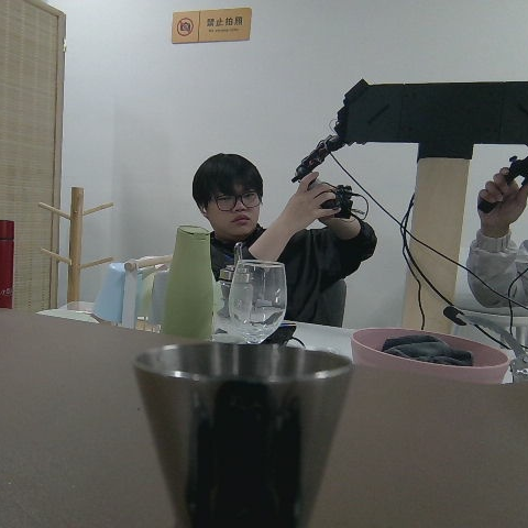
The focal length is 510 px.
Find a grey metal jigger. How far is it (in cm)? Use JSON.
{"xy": [242, 415], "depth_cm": 13.9}
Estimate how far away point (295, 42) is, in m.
2.36
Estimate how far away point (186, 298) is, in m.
0.68
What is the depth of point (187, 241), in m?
0.67
